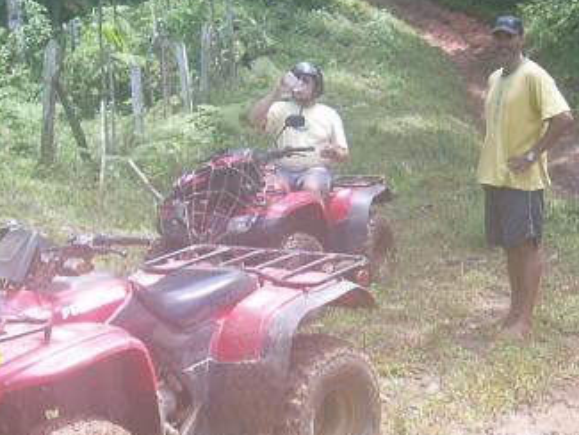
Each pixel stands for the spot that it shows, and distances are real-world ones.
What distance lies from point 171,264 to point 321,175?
2.50 m

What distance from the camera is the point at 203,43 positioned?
11930 mm

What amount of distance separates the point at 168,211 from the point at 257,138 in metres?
4.87

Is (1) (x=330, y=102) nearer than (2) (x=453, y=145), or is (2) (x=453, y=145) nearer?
(2) (x=453, y=145)

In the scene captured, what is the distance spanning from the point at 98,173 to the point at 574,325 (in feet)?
15.8

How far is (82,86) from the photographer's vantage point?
39.5 ft

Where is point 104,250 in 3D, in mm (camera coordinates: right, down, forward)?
(-689, 123, 3706)

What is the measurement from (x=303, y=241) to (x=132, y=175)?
11.7ft

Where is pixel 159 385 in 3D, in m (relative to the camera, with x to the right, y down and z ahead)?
(-0.50, 0.65, 3.82)

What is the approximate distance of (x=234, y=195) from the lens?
6.05m

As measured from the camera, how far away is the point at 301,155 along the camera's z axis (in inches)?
271

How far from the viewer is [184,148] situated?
9668 millimetres

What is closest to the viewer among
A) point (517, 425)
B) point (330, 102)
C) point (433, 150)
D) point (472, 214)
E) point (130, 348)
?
point (130, 348)

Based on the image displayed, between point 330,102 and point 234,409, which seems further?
point 330,102

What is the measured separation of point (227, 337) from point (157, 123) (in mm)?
6589

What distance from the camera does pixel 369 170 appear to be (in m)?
10.3

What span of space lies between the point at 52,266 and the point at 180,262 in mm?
734

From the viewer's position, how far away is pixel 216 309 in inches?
156

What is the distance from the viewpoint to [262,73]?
1391 cm

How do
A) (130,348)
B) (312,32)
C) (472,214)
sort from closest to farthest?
(130,348) → (472,214) → (312,32)

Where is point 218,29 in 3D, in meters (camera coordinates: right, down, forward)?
(-0.96, -2.54, 13.41)

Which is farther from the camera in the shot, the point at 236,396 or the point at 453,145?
the point at 453,145

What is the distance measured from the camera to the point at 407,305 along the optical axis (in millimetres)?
6382
